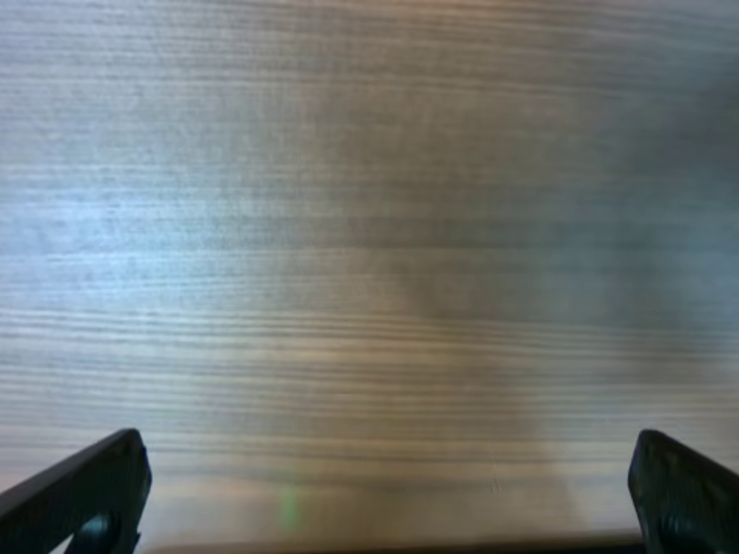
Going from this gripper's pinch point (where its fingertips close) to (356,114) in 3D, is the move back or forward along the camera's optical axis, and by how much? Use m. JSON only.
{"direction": "forward", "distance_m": 0.066}

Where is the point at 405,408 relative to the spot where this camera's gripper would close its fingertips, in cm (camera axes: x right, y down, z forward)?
(1.5, 3.4, 16.3)

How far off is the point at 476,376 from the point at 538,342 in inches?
1.37

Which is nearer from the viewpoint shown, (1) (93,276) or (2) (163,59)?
(2) (163,59)

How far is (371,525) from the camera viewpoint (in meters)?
0.338

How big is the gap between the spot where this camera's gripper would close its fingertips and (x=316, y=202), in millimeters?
107

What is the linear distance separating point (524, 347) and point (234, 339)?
0.436ft

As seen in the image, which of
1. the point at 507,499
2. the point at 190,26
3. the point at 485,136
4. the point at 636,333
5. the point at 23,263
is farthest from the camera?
the point at 507,499

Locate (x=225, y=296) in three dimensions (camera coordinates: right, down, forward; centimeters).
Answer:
(-5.7, 0.8, 20.4)

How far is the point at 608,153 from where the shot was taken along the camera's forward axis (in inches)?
6.85

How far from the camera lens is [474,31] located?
14.7 centimetres

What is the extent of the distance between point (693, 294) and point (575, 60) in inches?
5.21

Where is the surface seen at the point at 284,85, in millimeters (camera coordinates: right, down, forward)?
(-26, -59, 154)

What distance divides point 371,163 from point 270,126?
35 mm

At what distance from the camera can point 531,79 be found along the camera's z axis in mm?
156

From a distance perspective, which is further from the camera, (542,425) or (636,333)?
(542,425)

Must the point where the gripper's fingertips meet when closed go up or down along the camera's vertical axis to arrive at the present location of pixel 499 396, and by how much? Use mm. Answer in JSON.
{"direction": "down", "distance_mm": 28}

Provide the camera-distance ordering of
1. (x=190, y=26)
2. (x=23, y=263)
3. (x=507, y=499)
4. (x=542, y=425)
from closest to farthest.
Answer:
(x=190, y=26), (x=23, y=263), (x=542, y=425), (x=507, y=499)

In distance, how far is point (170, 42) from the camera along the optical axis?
14.5 centimetres

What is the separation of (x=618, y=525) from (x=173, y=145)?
401mm

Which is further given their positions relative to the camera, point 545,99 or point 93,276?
point 93,276

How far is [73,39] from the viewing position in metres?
0.143

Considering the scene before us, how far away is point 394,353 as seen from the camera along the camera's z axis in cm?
23.1

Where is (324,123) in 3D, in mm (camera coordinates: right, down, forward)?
(-14, -49, 162)

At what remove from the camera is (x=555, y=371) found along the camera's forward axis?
0.248m

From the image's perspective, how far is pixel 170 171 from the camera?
16.9 cm
